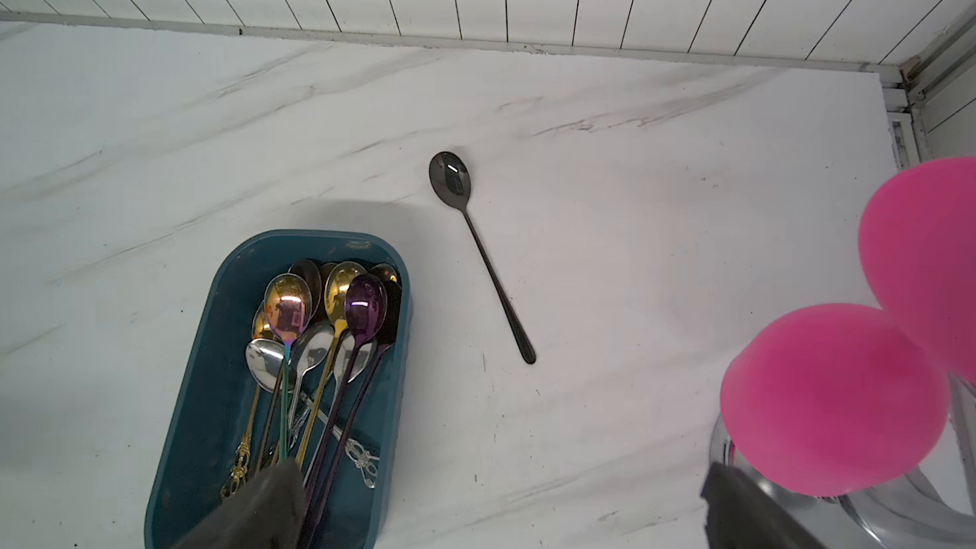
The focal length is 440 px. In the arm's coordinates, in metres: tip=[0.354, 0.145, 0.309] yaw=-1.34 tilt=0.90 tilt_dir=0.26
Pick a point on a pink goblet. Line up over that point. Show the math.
Pink goblet: pixel (838, 399)
Going straight down, the gripper lands at: (515, 466)
Offset right in the picture ≈ 0.138 m
Offset up in the picture ≈ 0.027 m
Picture right, in the arm's axes = (cos(yaw), sin(yaw)) = (cos(-1.34), sin(-1.34)) = (0.229, -0.973)
Picture up, in the arm's axes = (-sin(yaw), cos(yaw)) = (0.973, 0.229)
Move = offset right · picture right + offset up · picture up = 0.138 · (0.229, -0.973) + 0.027 · (0.973, 0.229) = (0.058, -0.128) m
Goal = tip + move = (0.354, 0.145) + (0.058, -0.128) = (0.412, 0.017) m
Length of the move = √(0.058² + (-0.128)²) = 0.141 m
Lined up to begin with (within 0.02 m)? 0.141 ≥ 0.02, so no
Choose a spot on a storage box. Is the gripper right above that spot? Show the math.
Storage box: pixel (207, 425)
Going straight down, the gripper lands at: (515, 466)
Offset right in the picture ≈ -0.243 m
Offset up in the picture ≈ 0.026 m
Picture right, in the arm's axes = (cos(yaw), sin(yaw)) = (cos(-1.34), sin(-1.34)) = (0.229, -0.973)
Picture up, in the arm's axes = (-sin(yaw), cos(yaw)) = (0.973, 0.229)
Move = offset right · picture right + offset up · picture up = -0.243 · (0.229, -0.973) + 0.026 · (0.973, 0.229) = (-0.030, 0.242) m
Goal = tip + move = (0.354, 0.145) + (-0.030, 0.242) = (0.324, 0.387) m
Length of the move = √((-0.030)² + 0.242²) = 0.244 m
Lined up (within 0.02 m)? 0.244 ≥ 0.02, so no
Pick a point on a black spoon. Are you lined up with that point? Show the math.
Black spoon: pixel (488, 268)
Going straight down, the gripper lands at: (515, 466)
Offset right in the picture ≈ -0.024 m
Offset up in the picture ≈ 0.157 m
Picture right, in the arm's axes = (cos(yaw), sin(yaw)) = (cos(-1.34), sin(-1.34)) = (0.229, -0.973)
Picture up, in the arm's axes = (-sin(yaw), cos(yaw)) = (0.973, 0.229)
Move = offset right · picture right + offset up · picture up = -0.024 · (0.229, -0.973) + 0.157 · (0.973, 0.229) = (0.147, 0.059) m
Goal = tip + move = (0.354, 0.145) + (0.147, 0.059) = (0.501, 0.204) m
Length of the move = √(0.147² + 0.059²) = 0.158 m
Lined up (within 0.02 m)? 0.158 ≥ 0.02, so no
